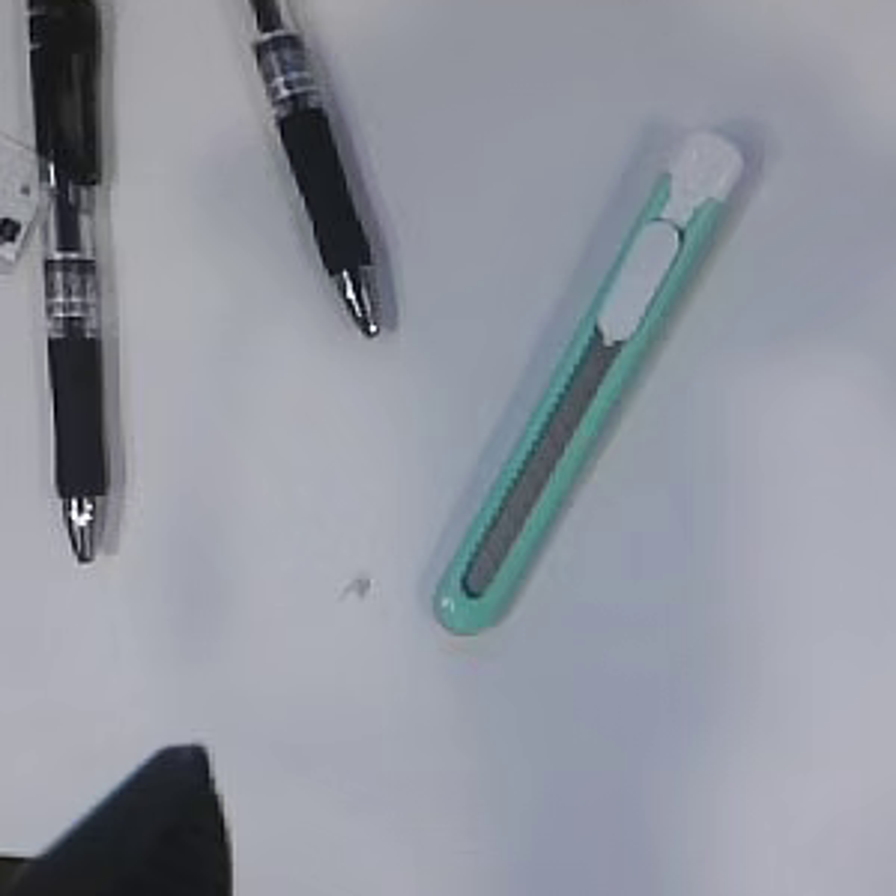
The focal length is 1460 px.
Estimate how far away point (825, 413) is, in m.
0.334
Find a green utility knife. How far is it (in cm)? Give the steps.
Location: (670, 240)
Endpoints: (457, 630), (723, 139)
Apparent size = √((723 − 457)² + (630 − 139)²) = 558 px
Physical size ≈ 12.7 cm
Depth = focal length × physical size ÷ apparent size = 1460 × 12.7 ÷ 558 = 33.2 cm
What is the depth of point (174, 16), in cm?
35.4
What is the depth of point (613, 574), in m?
0.343
